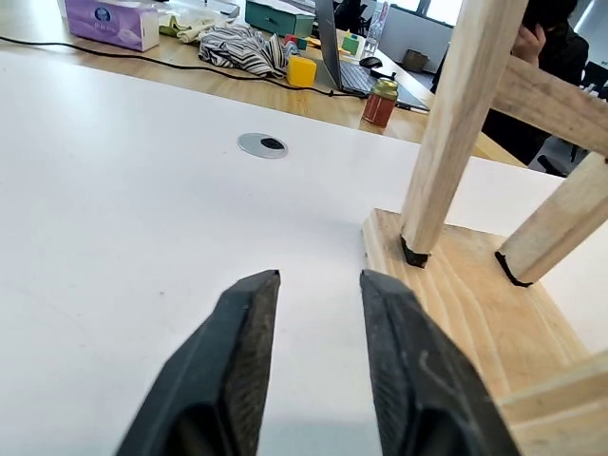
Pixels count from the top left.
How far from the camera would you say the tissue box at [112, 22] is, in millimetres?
roughly 507 millimetres
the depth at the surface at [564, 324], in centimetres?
roughly 21.4 centimetres
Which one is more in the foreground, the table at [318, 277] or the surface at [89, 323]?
the surface at [89, 323]
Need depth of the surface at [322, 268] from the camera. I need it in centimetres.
roughly 22.2 centimetres
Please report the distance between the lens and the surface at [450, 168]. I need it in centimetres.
roughly 16.9 centimetres
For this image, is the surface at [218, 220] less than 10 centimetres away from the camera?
no
